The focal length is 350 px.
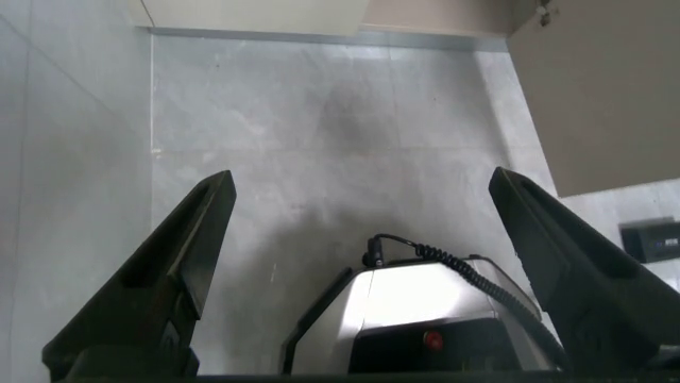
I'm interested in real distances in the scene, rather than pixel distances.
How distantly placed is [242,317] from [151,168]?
37.1 cm

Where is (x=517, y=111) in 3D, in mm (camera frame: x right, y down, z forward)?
(499, -232, 946)

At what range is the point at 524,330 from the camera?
1.848ft

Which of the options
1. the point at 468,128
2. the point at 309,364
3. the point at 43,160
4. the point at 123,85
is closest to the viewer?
the point at 43,160

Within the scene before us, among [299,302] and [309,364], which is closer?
[309,364]

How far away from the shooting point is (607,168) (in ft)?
2.183

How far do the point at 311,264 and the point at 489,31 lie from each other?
675 mm

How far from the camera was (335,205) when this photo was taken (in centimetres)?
80.7

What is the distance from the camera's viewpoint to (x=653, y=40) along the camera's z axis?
54.8 centimetres

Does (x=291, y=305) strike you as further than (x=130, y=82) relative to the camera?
Yes

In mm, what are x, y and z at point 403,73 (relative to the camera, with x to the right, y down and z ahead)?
(169, -312, 885)

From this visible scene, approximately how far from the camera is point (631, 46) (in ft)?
1.900

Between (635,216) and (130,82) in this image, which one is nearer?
(130,82)

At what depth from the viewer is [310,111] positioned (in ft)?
2.695

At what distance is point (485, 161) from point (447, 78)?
0.789 feet

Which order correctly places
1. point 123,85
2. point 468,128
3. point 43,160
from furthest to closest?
point 468,128, point 123,85, point 43,160

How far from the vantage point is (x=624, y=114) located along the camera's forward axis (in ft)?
2.016

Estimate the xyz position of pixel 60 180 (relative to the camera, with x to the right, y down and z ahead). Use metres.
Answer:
(-0.352, -0.019, 0.435)

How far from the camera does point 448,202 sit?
2.853 ft

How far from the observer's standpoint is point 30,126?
39.1 cm

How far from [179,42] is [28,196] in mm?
525

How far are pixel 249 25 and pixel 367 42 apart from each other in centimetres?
31.8

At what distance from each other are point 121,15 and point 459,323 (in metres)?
0.786
